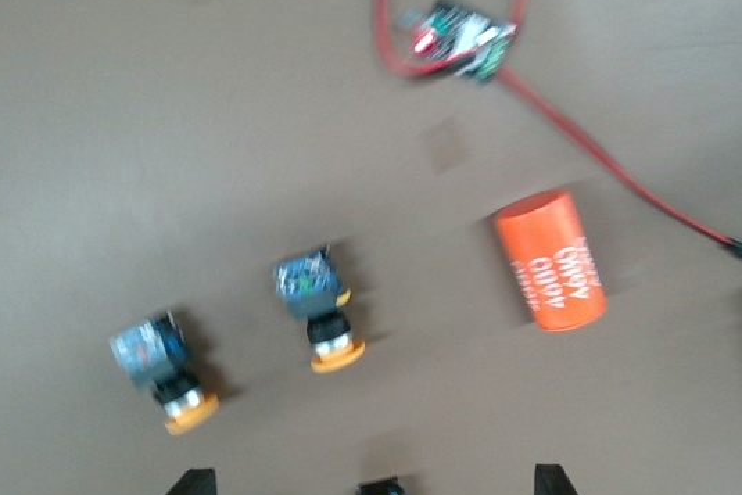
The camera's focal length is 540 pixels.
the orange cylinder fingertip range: 19.8 cm
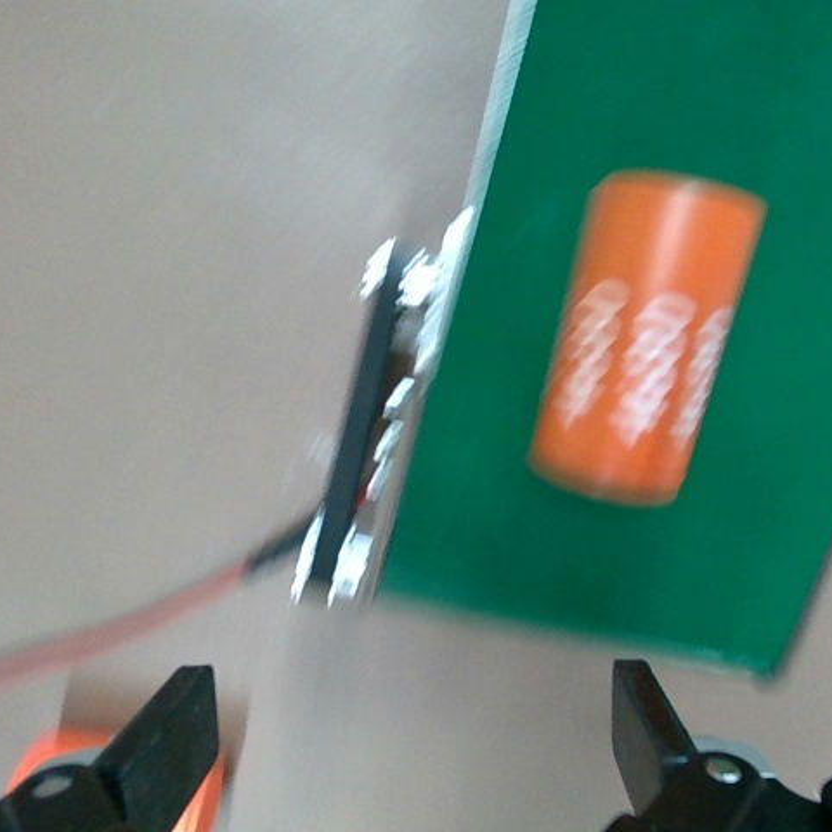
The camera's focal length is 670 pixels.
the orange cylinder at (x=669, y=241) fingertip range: 13.5 cm
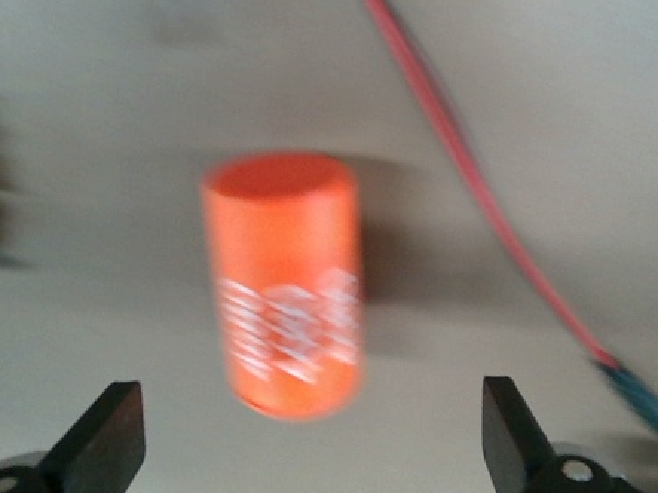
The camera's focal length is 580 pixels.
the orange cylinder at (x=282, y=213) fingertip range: 5.2 cm
